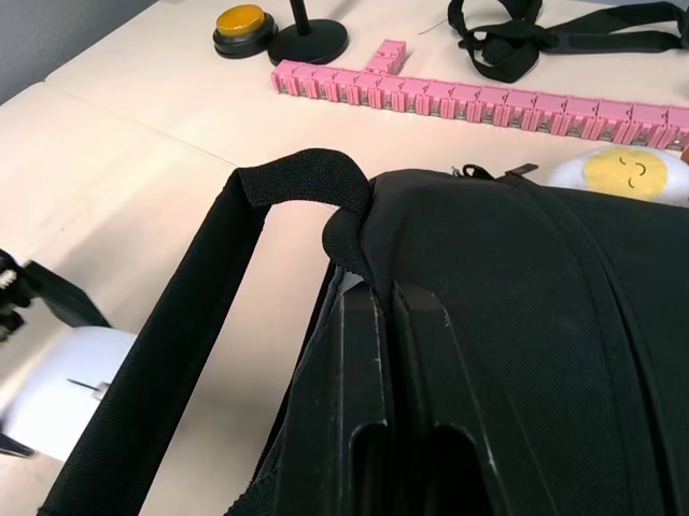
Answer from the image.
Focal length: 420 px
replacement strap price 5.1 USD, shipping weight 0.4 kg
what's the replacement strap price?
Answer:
The replacement strap costs 5.1 USD.
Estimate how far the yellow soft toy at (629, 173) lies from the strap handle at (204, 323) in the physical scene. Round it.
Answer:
Straight line: 0.27 m.
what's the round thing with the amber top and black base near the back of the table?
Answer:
It looks like a push button with an amber dome.
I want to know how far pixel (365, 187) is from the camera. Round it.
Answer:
0.13 m or so.
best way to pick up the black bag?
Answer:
Lift it by its strap.
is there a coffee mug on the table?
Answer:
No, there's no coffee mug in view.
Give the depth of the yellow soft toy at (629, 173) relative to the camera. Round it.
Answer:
Roughly 0.26 m from the viewpoint.
